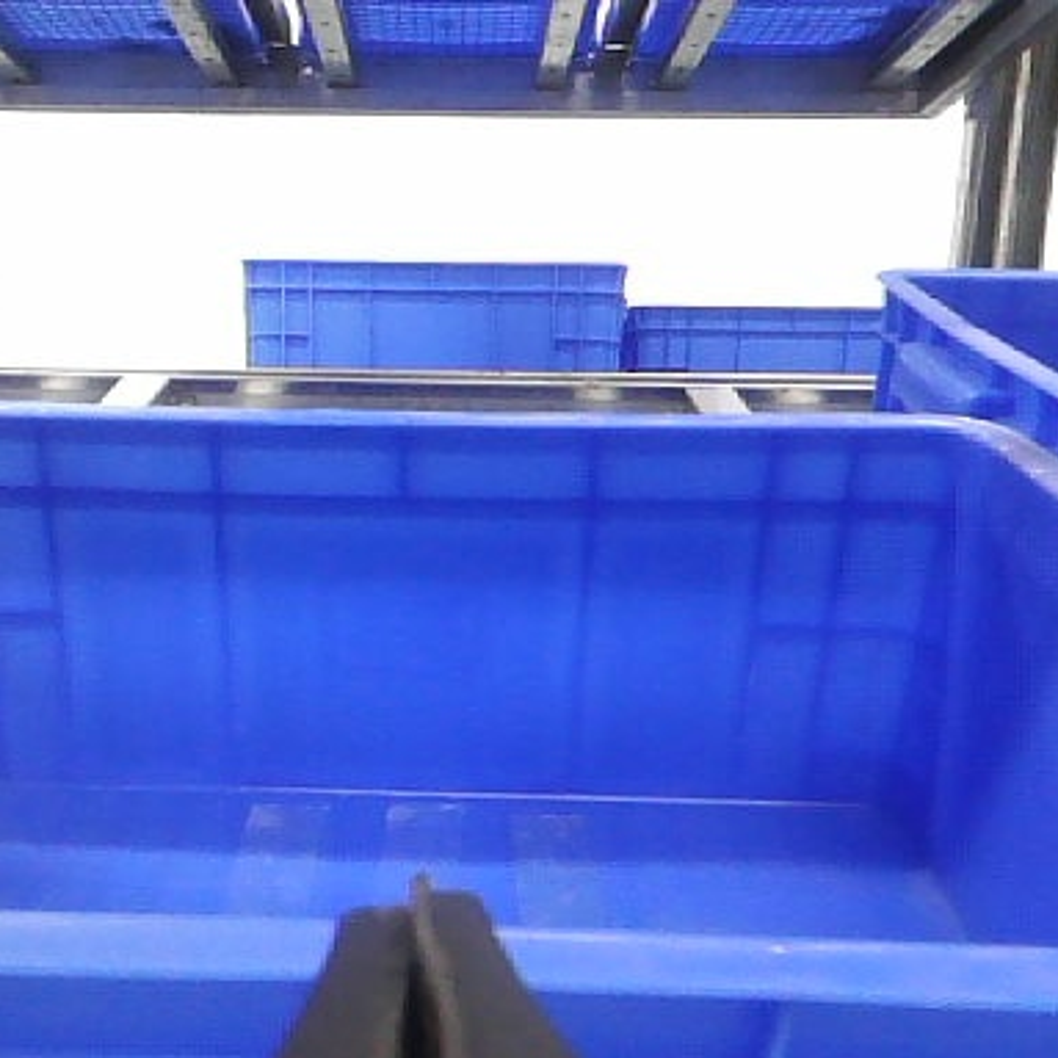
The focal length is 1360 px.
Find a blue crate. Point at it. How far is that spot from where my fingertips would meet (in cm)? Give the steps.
Where the fingertips would meet: pixel (421, 1004), depth ≈ 11.7 cm
Blue crate: pixel (319, 316), depth ≈ 154.6 cm
Forward = object depth − fingertip depth = 154.6 − 11.7 = 142.9 cm
Right of the fingertips ≈ -7.9 cm
Down from the fingertips ≈ -39.0 cm
Straight-line distance = √(forward² + right² + down²) = √(142.9² + (-7.9)² + (-39.0)²) = 148.3 cm
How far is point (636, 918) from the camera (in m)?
0.492
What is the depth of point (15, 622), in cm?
53.3
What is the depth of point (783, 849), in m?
0.528
